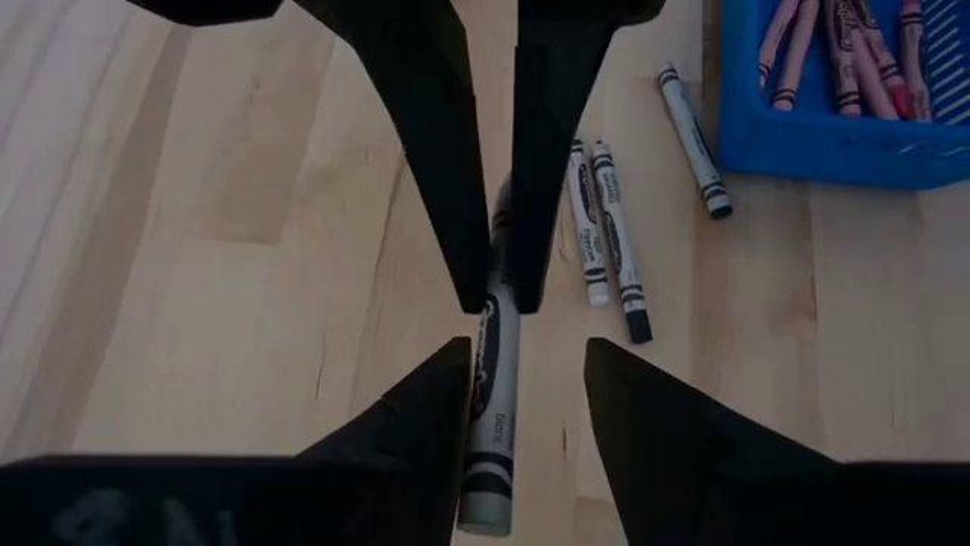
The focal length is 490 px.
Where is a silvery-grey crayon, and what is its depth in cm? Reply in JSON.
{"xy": [603, 169], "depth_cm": 21.4}
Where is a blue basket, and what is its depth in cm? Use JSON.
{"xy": [804, 143], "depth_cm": 17.6}
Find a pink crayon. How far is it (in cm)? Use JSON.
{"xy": [790, 84], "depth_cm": 21.8}
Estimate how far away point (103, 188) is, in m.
0.231
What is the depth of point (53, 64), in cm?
25.5
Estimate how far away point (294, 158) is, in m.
0.230
